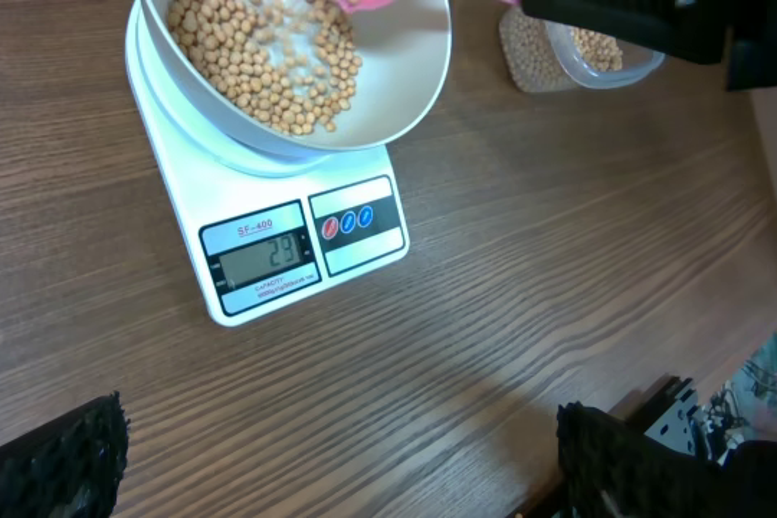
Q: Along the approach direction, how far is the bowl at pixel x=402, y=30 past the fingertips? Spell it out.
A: twenty-five centimetres
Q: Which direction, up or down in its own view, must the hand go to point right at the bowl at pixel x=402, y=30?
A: up
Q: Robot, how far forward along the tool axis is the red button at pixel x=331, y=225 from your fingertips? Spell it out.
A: twenty-two centimetres
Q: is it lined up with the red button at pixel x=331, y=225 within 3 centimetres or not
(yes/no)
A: no
